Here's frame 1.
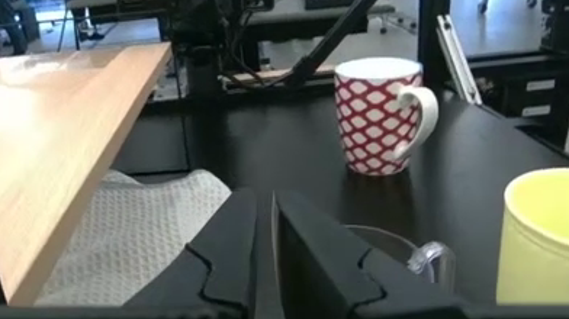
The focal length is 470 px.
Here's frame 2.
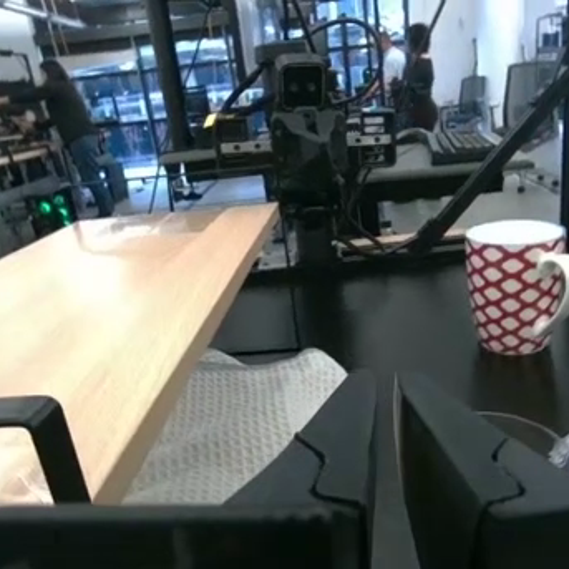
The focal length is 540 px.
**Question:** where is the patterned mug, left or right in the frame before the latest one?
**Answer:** Right

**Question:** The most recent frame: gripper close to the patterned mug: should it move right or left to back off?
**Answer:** Left

